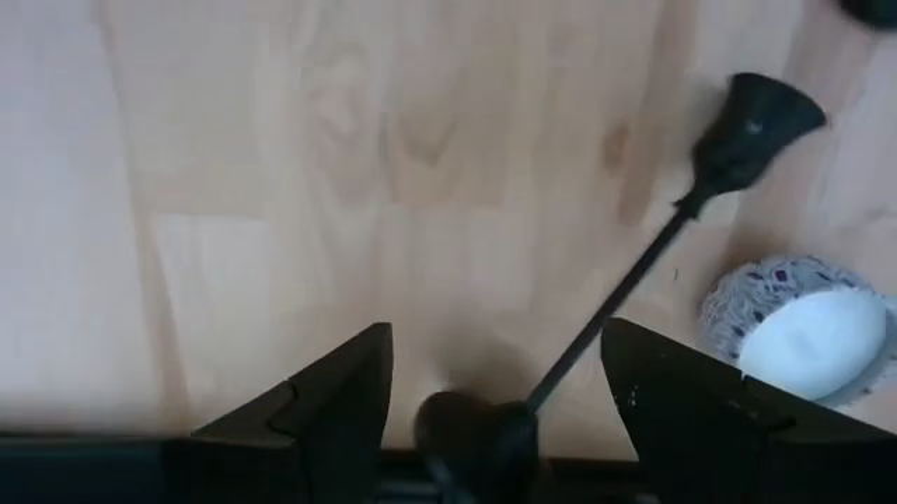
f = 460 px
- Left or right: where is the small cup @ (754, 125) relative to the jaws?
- Right, I think.
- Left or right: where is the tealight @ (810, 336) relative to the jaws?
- Right, I think.
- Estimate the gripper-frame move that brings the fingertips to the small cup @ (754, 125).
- It's 9.4 cm to the right, 4.5 cm up and 6.5 cm forward in the gripper's frame.
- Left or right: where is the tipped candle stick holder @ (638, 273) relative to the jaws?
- Right, I think.
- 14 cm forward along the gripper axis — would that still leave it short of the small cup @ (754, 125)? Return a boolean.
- false
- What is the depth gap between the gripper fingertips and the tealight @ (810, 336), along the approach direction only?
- About 4.8 cm, forward only.
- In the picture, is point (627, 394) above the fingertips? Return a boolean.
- False.
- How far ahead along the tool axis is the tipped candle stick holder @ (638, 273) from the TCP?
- About 8.1 cm.
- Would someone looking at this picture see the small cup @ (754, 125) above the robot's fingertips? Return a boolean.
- True.
